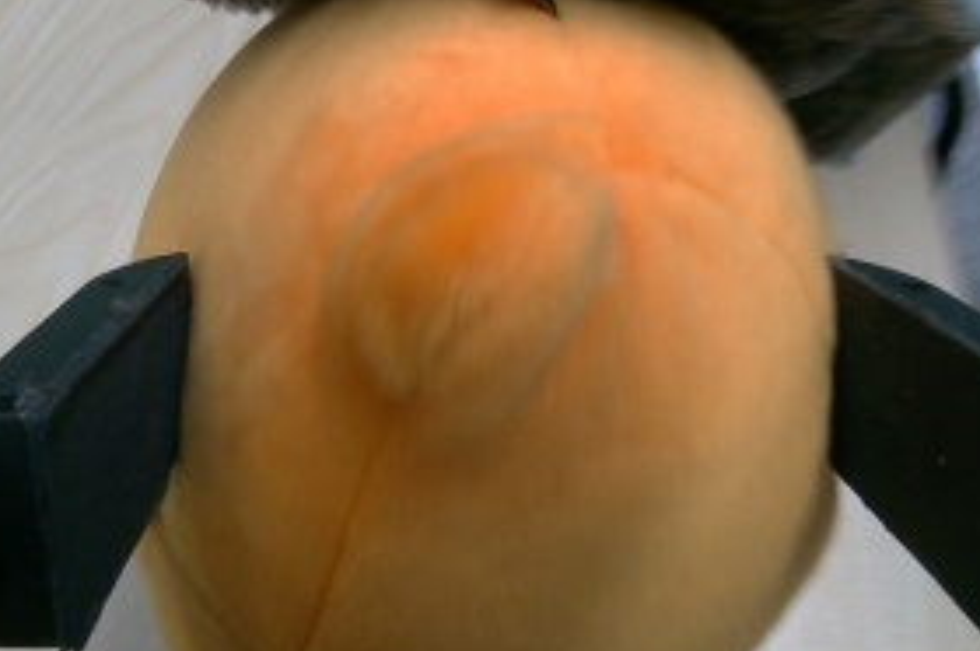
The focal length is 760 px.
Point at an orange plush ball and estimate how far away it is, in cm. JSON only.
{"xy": [484, 201], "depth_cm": 7.3}
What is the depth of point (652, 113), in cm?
7.9
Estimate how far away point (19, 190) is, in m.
0.22
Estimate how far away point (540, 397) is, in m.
0.07
